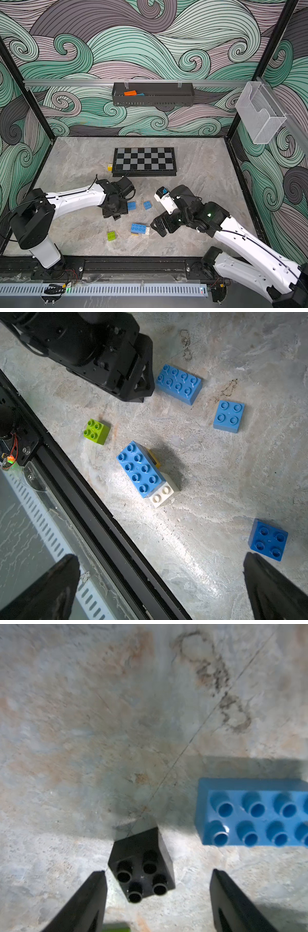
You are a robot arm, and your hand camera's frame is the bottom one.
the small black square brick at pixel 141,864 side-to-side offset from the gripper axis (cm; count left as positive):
0.9
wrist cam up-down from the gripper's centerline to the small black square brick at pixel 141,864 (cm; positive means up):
0.4
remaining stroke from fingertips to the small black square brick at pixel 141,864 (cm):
0.6
